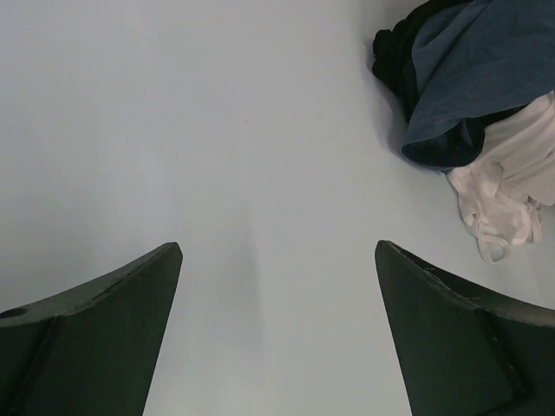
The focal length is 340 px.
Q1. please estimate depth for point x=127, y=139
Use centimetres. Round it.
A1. 24 centimetres

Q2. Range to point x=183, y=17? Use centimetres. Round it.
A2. 29 centimetres

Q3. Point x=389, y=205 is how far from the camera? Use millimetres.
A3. 339 millimetres

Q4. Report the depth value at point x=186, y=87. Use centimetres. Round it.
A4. 27 centimetres

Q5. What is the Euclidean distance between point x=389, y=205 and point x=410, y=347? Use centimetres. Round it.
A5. 24 centimetres

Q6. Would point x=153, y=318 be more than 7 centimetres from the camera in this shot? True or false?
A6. true

